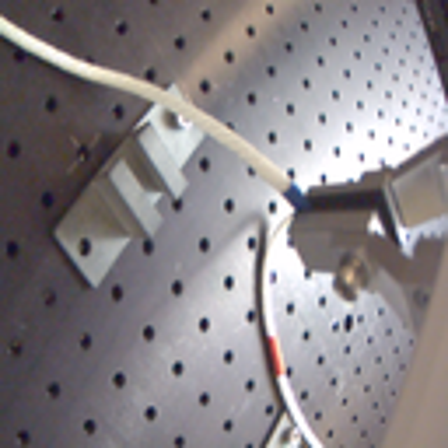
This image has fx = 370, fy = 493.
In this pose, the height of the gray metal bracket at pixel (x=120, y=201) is 2.8 cm.
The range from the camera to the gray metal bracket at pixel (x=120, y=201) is 15.7 cm.
